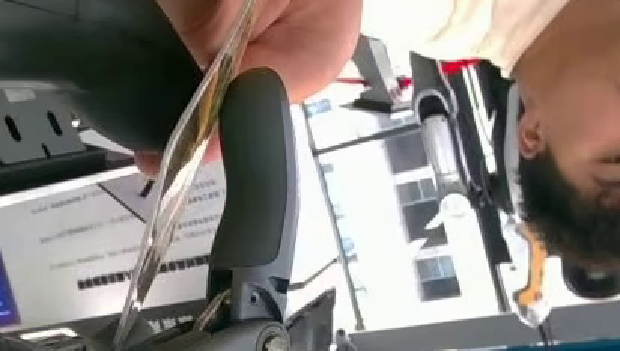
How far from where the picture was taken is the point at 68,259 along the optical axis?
19.986 ft

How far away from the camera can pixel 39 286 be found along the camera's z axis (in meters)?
6.25

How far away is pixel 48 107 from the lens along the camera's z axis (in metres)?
1.11

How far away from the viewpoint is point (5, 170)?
97.4cm

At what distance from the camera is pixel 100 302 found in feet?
19.67

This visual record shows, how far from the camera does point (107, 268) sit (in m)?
5.92
